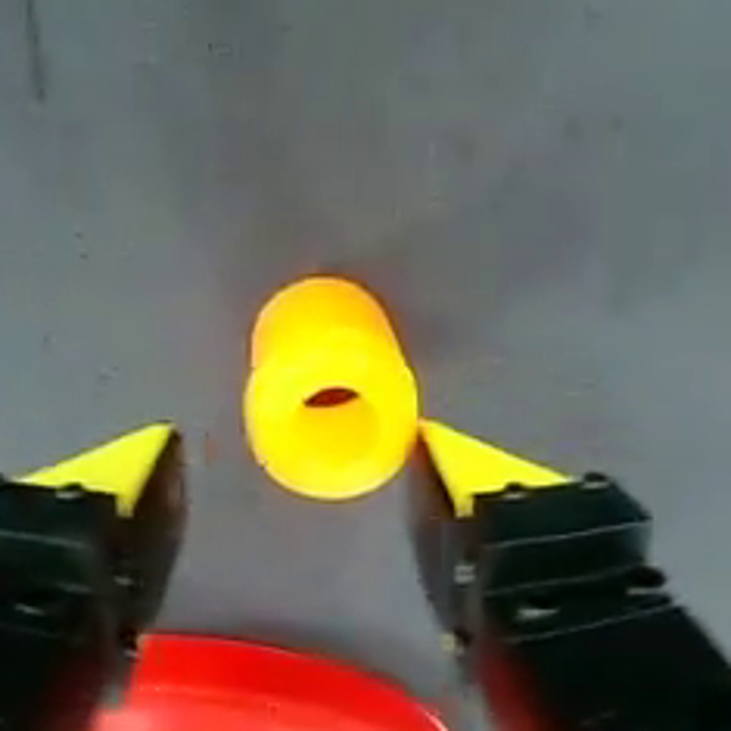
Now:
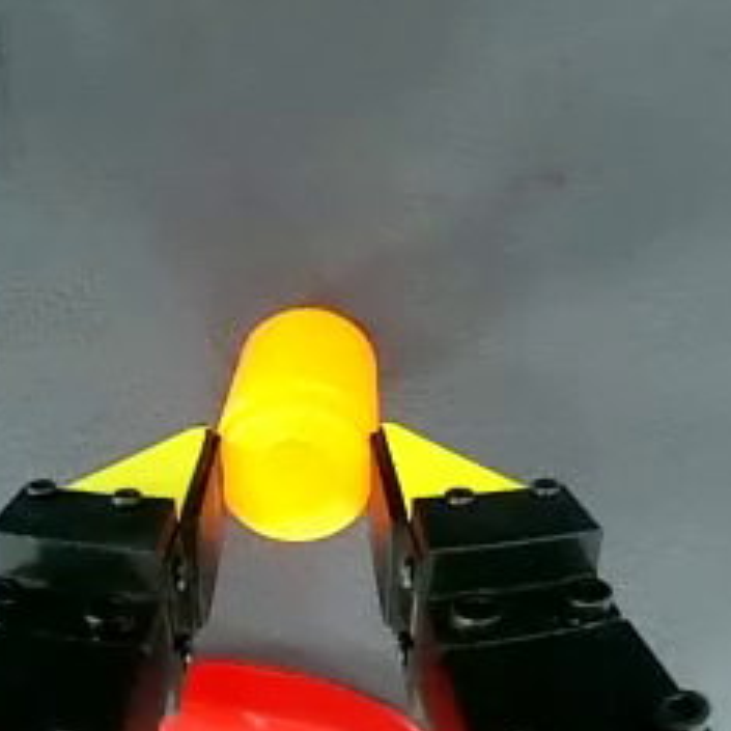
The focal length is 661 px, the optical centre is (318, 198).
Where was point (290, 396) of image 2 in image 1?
[310, 367]
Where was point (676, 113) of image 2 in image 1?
[706, 97]
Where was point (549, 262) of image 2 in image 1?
[575, 241]
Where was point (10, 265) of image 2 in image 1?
[32, 221]
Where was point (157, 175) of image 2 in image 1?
[184, 135]
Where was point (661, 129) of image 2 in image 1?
[690, 112]
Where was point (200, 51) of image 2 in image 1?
[234, 14]
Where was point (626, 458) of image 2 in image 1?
[647, 450]
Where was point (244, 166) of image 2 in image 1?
[272, 129]
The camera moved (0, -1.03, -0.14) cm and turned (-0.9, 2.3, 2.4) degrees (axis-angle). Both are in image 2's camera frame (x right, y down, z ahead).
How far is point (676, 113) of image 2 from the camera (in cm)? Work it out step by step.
Same point in image 1: (706, 97)
Lens distortion: too large to triangulate
Depth ≈ 15.6 cm
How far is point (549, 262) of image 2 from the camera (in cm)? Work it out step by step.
Same point in image 1: (575, 241)
Lens distortion: too large to triangulate
Depth ≈ 15.7 cm
